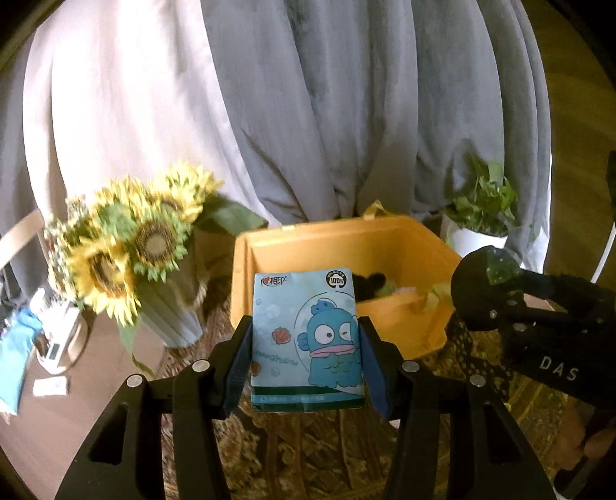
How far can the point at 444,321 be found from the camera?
0.904 ft

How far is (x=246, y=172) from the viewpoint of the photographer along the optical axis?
44.3 centimetres

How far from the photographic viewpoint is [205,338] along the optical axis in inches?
14.02

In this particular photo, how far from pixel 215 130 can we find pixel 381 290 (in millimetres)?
391

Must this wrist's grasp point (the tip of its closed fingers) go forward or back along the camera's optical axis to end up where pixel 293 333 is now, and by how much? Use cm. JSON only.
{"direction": "back", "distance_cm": 2.5}

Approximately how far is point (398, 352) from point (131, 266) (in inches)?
8.64

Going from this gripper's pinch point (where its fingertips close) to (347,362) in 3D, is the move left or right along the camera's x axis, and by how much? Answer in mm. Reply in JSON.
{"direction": "right", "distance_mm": 19}

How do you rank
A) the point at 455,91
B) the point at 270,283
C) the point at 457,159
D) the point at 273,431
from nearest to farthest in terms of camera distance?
the point at 270,283 → the point at 273,431 → the point at 455,91 → the point at 457,159

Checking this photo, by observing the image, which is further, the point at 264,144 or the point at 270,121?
the point at 264,144

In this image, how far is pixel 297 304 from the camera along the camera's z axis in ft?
0.367

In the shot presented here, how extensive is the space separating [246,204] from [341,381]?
385 millimetres

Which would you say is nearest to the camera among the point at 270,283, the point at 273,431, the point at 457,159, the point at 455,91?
the point at 270,283

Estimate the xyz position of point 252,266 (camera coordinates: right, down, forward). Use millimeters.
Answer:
(-73, 8, 319)

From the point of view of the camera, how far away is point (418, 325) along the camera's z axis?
273 millimetres

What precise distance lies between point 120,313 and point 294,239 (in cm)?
25.9

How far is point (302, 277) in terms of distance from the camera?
11.9cm

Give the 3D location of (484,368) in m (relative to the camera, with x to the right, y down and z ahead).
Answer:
(0.286, 0.171, 0.266)

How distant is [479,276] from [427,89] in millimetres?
426

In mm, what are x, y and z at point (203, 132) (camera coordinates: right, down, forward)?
(-165, -209, 317)

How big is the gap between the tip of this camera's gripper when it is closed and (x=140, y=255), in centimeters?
17.1

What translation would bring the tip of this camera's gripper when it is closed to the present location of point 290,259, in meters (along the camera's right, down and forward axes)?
(-0.024, -0.038, 0.240)

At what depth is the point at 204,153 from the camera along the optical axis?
0.330 m

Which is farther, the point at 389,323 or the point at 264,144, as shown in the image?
the point at 264,144

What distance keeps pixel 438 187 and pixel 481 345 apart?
34.5 centimetres

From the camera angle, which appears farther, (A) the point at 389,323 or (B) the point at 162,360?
(B) the point at 162,360

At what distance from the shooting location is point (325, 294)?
114 mm

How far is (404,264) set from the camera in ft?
1.293
